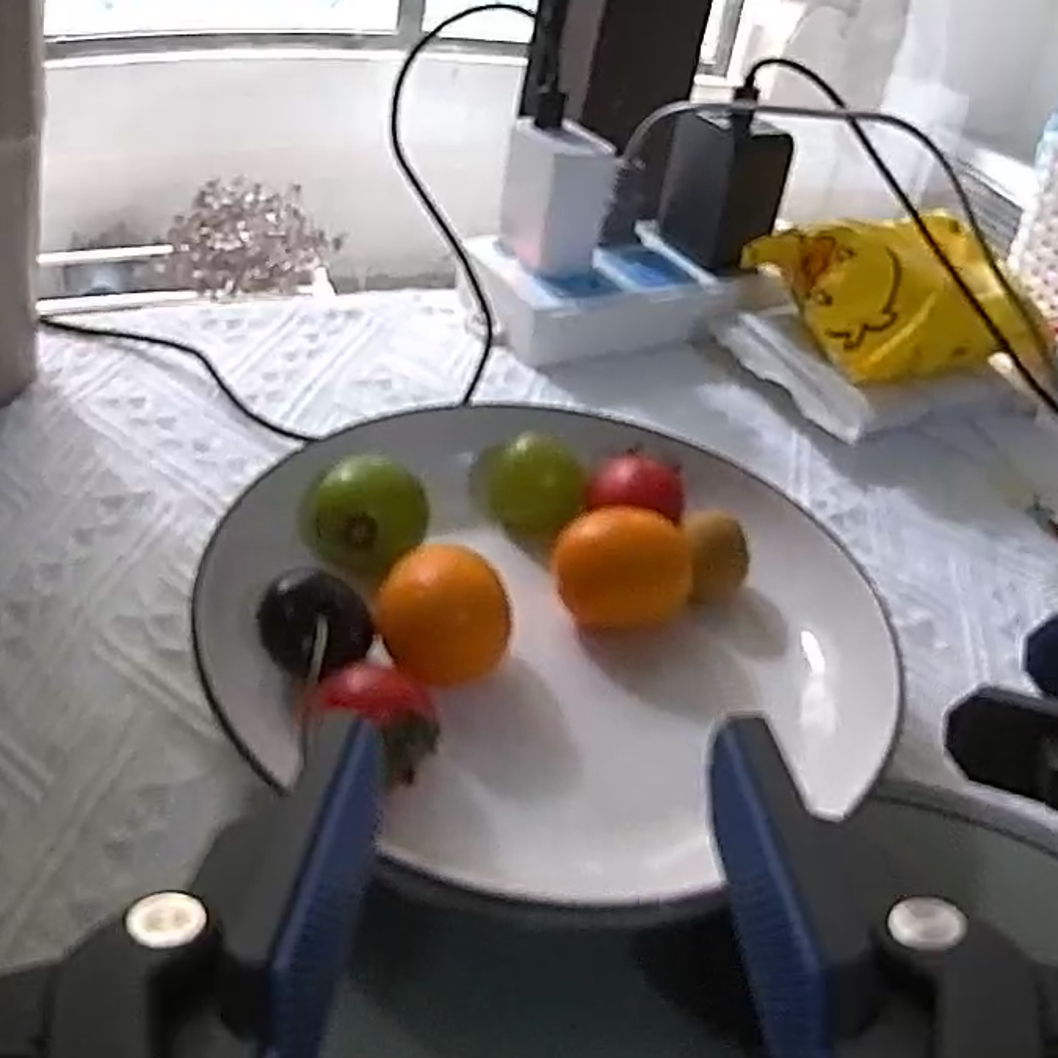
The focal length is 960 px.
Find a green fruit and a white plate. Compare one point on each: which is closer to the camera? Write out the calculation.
Green fruit: pixel (364, 513), depth ≈ 25.0 cm
White plate: pixel (563, 789), depth ≈ 21.9 cm
Comparison: 21.9 < 25.0
Answer: white plate
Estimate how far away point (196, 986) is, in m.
0.073
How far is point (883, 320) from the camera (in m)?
0.360
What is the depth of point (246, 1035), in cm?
7.0
